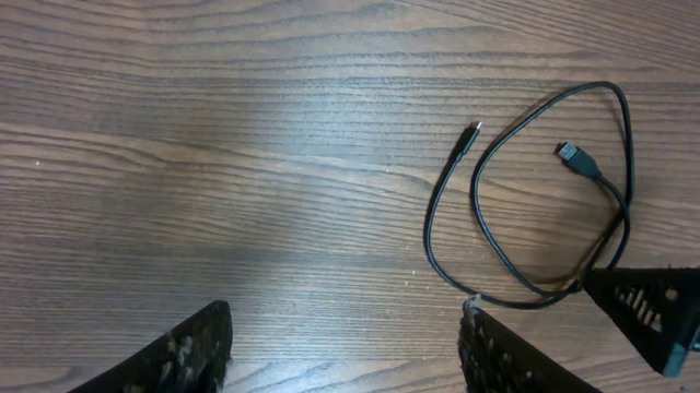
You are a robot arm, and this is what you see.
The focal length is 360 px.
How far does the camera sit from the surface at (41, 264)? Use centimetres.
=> 23.1 cm
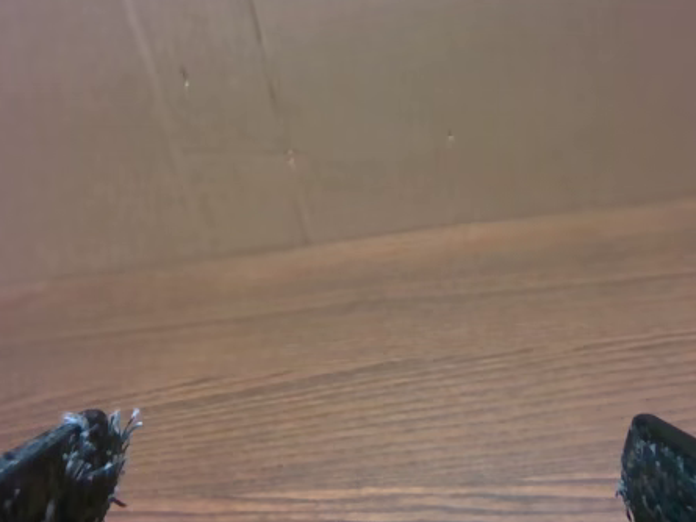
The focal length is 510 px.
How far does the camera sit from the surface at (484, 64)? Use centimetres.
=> 54.1 cm
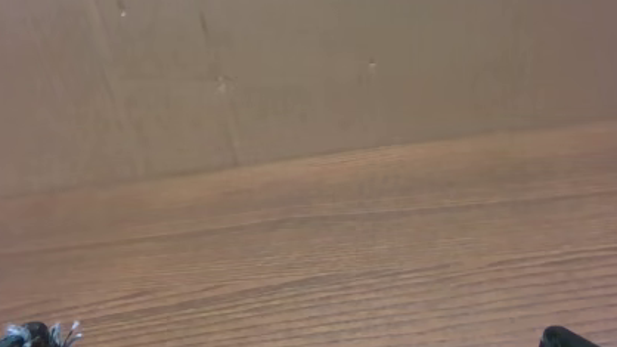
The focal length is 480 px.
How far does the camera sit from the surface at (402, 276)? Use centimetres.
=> 39.2 cm
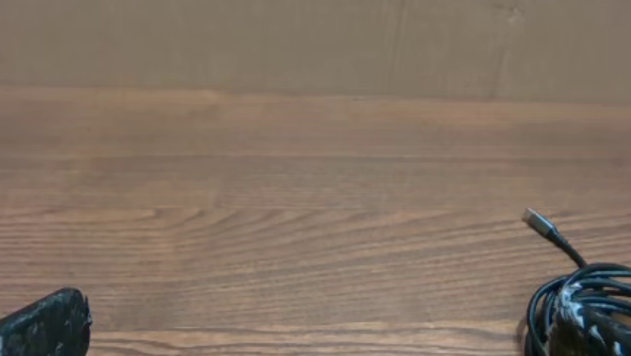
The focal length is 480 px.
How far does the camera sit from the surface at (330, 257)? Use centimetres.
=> 36.3 cm
